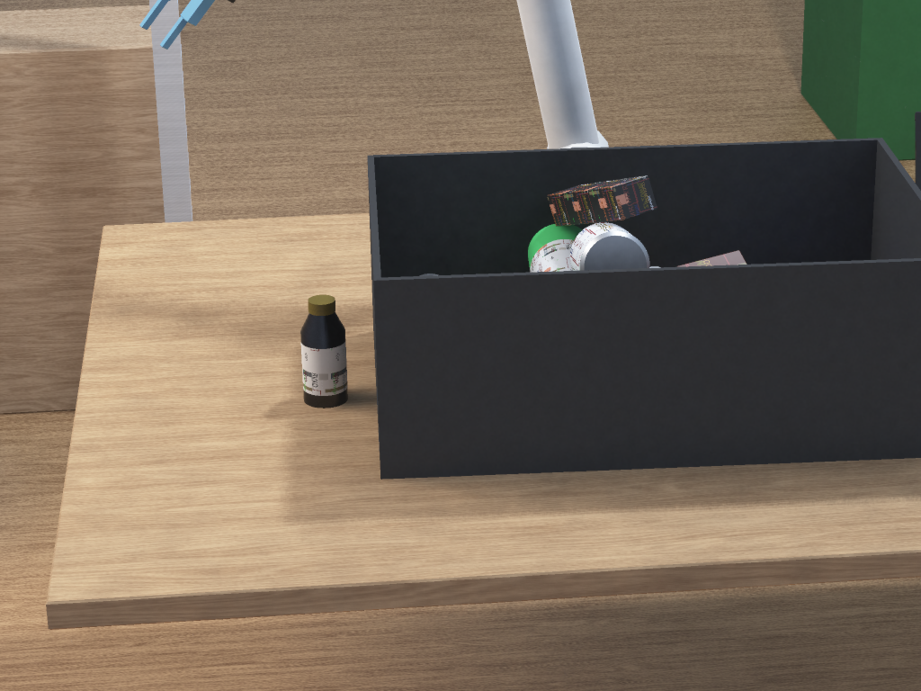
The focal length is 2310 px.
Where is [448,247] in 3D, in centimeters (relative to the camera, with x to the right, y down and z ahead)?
(-1.4, -11.4, 270.8)

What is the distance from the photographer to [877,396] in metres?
2.378

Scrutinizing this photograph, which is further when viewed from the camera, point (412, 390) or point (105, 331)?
point (105, 331)

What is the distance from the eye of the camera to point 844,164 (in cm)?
269.4

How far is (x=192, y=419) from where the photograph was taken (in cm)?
252.9

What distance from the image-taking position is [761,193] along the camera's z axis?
2703 millimetres

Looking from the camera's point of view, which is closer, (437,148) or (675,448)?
(675,448)

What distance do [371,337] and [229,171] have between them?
8.527 ft

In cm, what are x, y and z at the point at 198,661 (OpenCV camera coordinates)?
(-37.0, 44.7, 326.4)

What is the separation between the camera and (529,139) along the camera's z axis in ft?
17.862

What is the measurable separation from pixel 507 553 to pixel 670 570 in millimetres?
157

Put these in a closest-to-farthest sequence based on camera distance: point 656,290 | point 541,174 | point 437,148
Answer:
point 656,290 < point 541,174 < point 437,148

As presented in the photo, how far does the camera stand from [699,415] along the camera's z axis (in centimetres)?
237.5

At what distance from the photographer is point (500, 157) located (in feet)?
8.755

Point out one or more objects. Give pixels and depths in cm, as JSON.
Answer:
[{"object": "bottle", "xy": [324, 354], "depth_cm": 252.5}]

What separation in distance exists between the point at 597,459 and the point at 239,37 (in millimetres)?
4128

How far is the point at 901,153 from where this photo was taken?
524.3cm

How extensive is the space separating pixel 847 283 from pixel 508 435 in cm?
37.7
